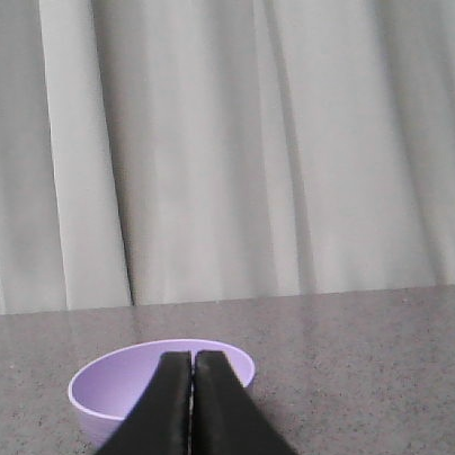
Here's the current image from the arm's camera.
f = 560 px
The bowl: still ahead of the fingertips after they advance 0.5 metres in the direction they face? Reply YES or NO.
NO
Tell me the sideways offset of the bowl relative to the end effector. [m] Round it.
left by 0.06 metres
